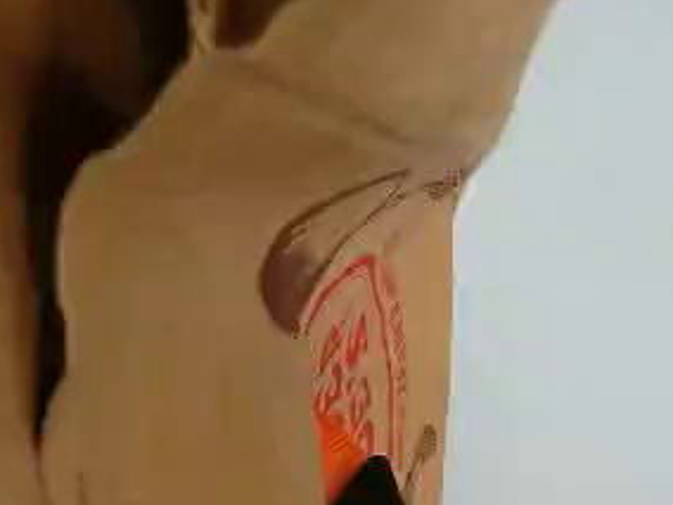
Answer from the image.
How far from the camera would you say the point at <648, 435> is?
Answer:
approximately 1.162m
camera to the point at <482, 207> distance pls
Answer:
approximately 1.140m
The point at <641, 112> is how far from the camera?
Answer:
approximately 1.143m
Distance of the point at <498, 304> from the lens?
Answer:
approximately 1.148m
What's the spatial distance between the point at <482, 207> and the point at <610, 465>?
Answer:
approximately 0.612m
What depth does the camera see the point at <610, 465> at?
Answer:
approximately 1.161m
